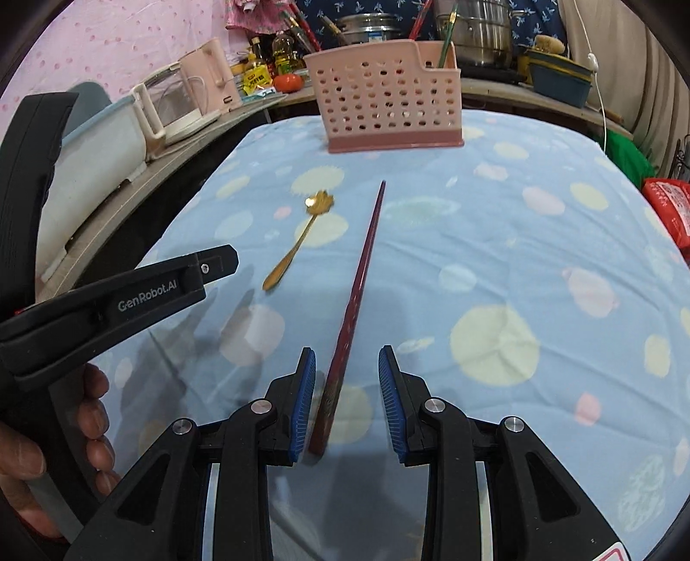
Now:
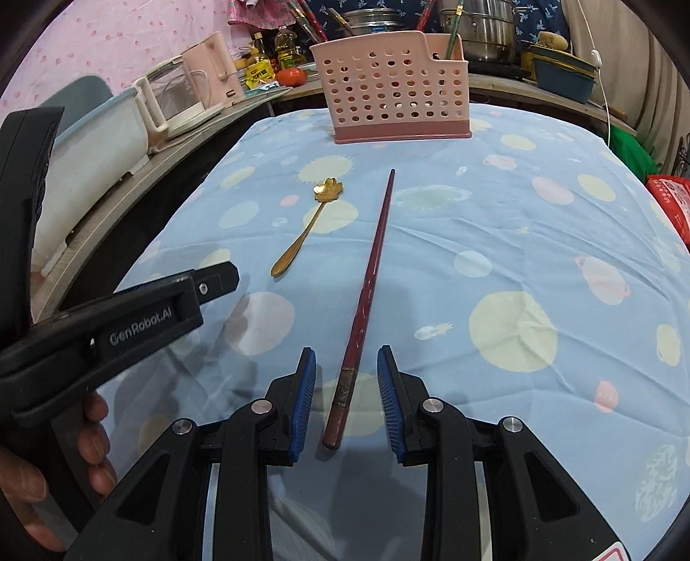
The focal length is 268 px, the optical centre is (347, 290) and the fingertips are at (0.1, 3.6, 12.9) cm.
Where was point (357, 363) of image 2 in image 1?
[342, 376]
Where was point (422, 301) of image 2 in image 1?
[406, 315]
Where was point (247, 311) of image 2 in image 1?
[240, 323]
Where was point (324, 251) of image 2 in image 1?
[314, 265]
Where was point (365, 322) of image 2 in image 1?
[350, 336]
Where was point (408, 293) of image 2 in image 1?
[393, 307]
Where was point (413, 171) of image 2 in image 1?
[404, 182]
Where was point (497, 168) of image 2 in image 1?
[488, 178]
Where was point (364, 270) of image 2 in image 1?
[351, 284]
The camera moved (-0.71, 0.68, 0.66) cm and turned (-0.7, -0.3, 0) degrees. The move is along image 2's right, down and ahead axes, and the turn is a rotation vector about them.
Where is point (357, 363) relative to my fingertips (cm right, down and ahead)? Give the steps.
In image 1: (342, 376)
Lens distortion: small
Without the rotation = (342, 376) rotated by (0.7, 0.3, 0) degrees = (343, 372)
Disparity in x = 343 − 357 = -14 px
Pixels from centre = 343 − 347 = -4 px
Depth = (focal length × move right − pixels from centre × move ahead) / disparity = (268 × (-0.71) − (-4) × 0.66) / (-14) = (-190.28 − (-2.64)) / (-14) = -187.64 / (-14) = 13.4 cm
Right of the camera ≈ 0.6 cm
Down from the camera ≈ 3.8 cm
Offset = (right, down, depth) − fingertips = (0.6, 3.8, 13.4) − (0.1, 3.6, 12.9) = (0.5, 0.2, 0.5) cm
Between the fingers? yes
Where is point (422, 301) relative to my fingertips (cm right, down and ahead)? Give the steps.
In image 1: (406, 315)
Lens distortion: small
Without the rotation = (406, 315) rotated by (0.7, 0.3, 0) degrees = (407, 312)
Disparity in x = 407 − 422 = -15 px
Pixels from centre = 407 − 347 = 60 px
Depth = (focal length × move right − pixels from centre × move ahead) / disparity = (268 × (-0.71) − 60 × 0.66) / (-15) = (-190.28 − 39.6) / (-15) = -229.88 / (-15) = 15.3 cm
Right of the camera = (x − centre x) × depth / focal length = (422 − 347) × 15.3 / 268 = 4.3 cm
Down from the camera = (y − centre y) × depth / focal length = (301 − 290) × 15.3 / 268 = 0.6 cm
Offset = (right, down, depth) − fingertips = (4.3, 0.6, 15.3) − (0.1, 3.6, 12.9) = (4.2, -3.0, 2.4) cm
Between the fingers? no
